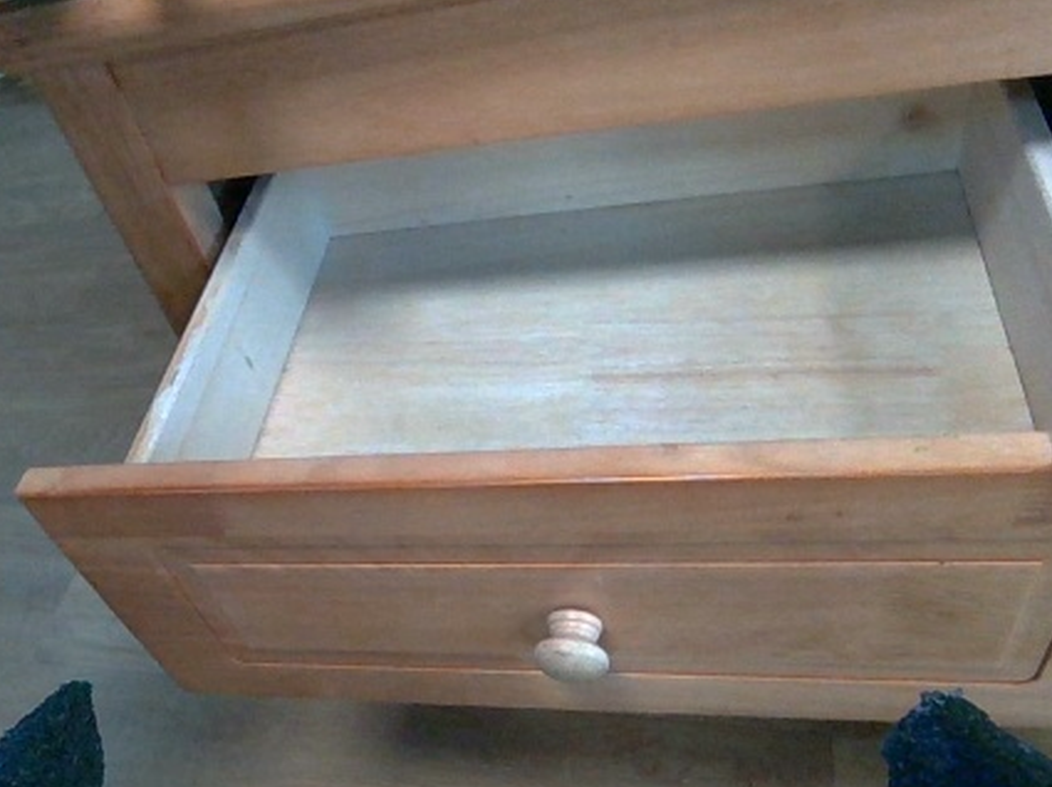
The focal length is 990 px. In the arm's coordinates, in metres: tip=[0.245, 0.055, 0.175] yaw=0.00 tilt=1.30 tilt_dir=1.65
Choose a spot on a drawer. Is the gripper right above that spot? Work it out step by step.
Drawer: pixel (778, 394)
Where the gripper would land: below the image
Offset right in the image ~ 0.095 m
Offset up in the image ~ 0.263 m
Image right, in the arm's axes = (cos(yaw), sin(yaw)) = (cos(0.00), sin(0.00)) = (1.000, 0.000)
Image up, in the arm's axes = (-sin(yaw), cos(yaw)) = (0.000, 1.000)
Move = offset right * image right + offset up * image up = 0.095 * (1.000, 0.000) + 0.263 * (0.000, 1.000) = (0.095, 0.263) m
Goal = tip + move = (0.245, 0.055) + (0.095, 0.263) = (0.340, 0.318) m
Length of the move = sqrt(0.095**2 + 0.263**2) = 0.280 m
Lined up (within 0.02 m)? 0.280 >= 0.02, so no
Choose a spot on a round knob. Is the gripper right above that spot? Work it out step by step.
Round knob: pixel (568, 657)
Where the gripper would land: below the image
Offset right in the image ~ -0.004 m
Offset up in the image ~ 0.127 m
Image right, in the arm's axes = (cos(yaw), sin(yaw)) = (cos(0.00), sin(0.00)) = (1.000, 0.000)
Image up, in the arm's axes = (-sin(yaw), cos(yaw)) = (0.000, 1.000)
Move = offset right * image right + offset up * image up = -0.004 * (1.000, 0.000) + 0.127 * (0.000, 1.000) = (-0.004, 0.127) m
Goal = tip + move = (0.245, 0.055) + (-0.004, 0.127) = (0.241, 0.182) m
Length of the move = sqrt((-0.004)**2 + 0.127**2) = 0.127 m
Lined up (within 0.02 m)? 0.127 >= 0.02, so no
